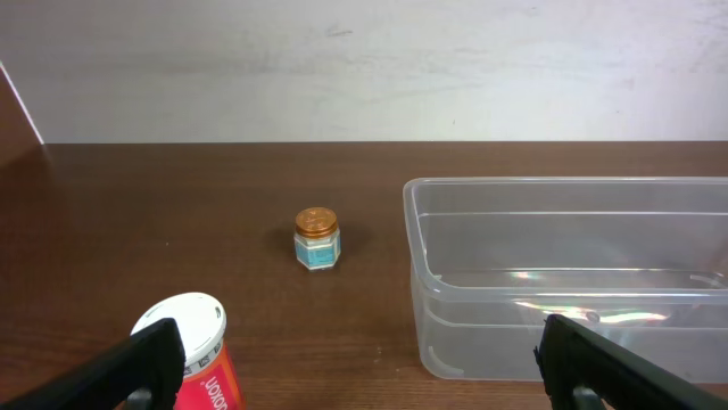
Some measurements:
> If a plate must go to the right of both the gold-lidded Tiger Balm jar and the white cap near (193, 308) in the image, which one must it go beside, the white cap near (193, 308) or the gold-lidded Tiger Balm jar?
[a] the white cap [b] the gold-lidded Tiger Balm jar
b
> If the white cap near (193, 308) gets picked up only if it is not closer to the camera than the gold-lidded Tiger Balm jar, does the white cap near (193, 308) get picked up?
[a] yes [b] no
b
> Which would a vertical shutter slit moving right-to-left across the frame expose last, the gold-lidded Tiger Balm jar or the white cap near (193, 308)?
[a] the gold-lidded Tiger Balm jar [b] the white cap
b
